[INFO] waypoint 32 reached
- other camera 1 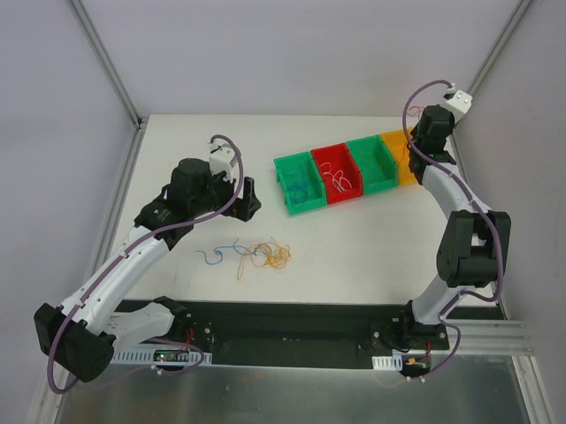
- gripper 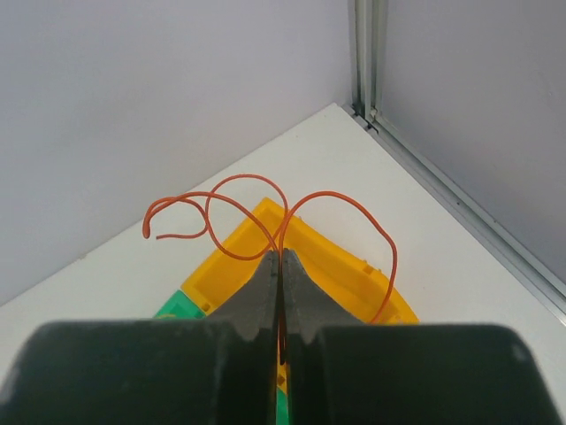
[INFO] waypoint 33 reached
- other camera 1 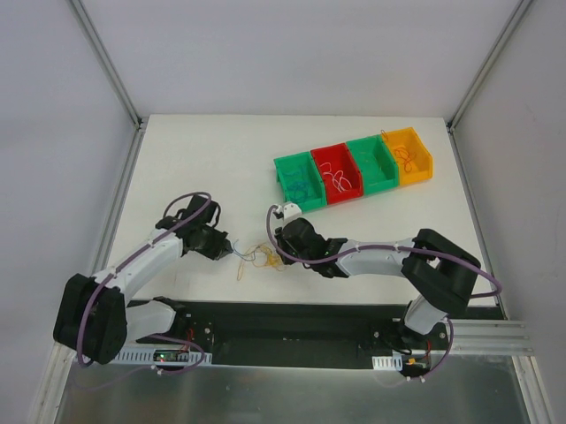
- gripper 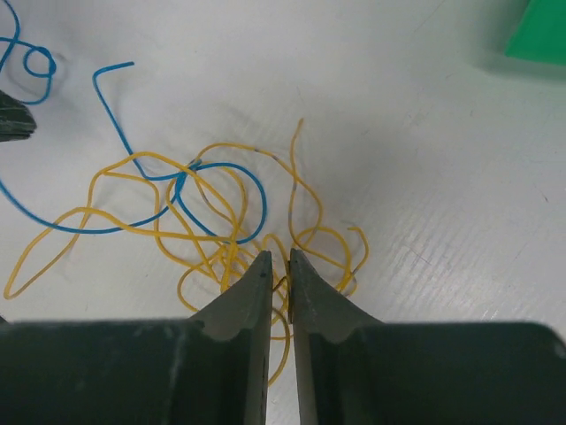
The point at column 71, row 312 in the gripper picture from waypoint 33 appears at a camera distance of 206 mm.
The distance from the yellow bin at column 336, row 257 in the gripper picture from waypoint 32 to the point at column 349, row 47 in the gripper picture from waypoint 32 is 278 mm.
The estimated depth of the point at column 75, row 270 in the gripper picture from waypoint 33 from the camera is 205 mm.
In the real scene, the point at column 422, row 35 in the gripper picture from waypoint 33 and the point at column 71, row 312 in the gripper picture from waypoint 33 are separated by 244 mm, point to point.
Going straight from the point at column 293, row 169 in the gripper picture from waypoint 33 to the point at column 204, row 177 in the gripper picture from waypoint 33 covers 48 mm.
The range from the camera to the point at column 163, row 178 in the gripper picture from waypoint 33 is 190 mm.
